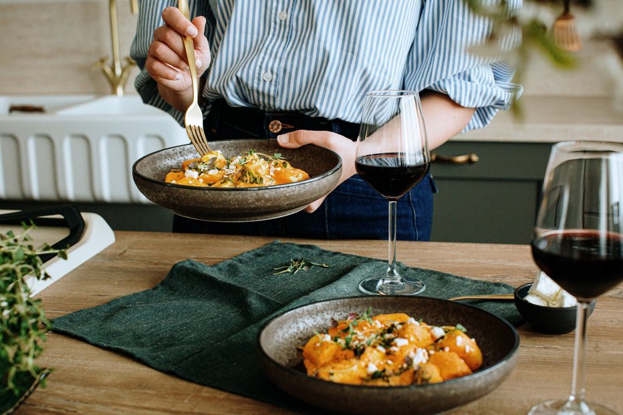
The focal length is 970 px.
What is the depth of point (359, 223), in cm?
143.9
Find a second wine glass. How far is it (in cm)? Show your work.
Pixel: (393, 169)
Endpoints: (391, 293), (393, 91)
Apparent span = √((393 − 391)² + (293 − 91)²) = 202 px
True span ≈ 22.0 cm
Distance = focal length × true span / apparent span = 970 × 22.0 / 202 = 105.6 cm
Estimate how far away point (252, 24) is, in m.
1.40
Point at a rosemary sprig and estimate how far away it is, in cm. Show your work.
Pixel: (298, 266)
Endpoints: (273, 270), (327, 263)
Apparent span = √((327 − 273)² + (270 − 263)²) = 54 px
True span ≈ 6.6 cm
Distance = focal length × true span / apparent span = 970 × 6.6 / 54 = 118.6 cm
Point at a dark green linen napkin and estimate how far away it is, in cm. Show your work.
Pixel: (236, 311)
Endpoints: (59, 331), (507, 285)
Apparent span = √((507 − 59)² + (331 − 285)²) = 450 px
True span ≈ 48.0 cm
Distance = focal length × true span / apparent span = 970 × 48.0 / 450 = 103.5 cm
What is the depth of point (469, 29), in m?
1.32
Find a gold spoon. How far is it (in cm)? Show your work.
Pixel: (484, 297)
Endpoints: (448, 299), (514, 296)
Apparent span = √((514 − 448)² + (299 − 296)²) = 66 px
True span ≈ 7.1 cm
Distance = focal length × true span / apparent span = 970 × 7.1 / 66 = 104.3 cm
